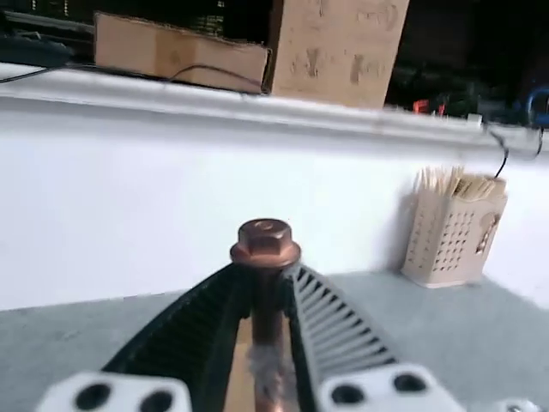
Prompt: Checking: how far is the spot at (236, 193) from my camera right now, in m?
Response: Roughly 0.516 m.

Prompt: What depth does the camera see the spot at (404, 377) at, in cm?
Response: Roughly 7.8 cm.

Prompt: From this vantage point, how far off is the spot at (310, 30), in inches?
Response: Roughly 18.1 in.

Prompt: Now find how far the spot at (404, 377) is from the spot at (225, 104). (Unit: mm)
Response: Roughly 406 mm.

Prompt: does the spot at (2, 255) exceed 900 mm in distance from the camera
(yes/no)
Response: No.

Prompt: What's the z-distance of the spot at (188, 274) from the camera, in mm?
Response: Roughly 525 mm.

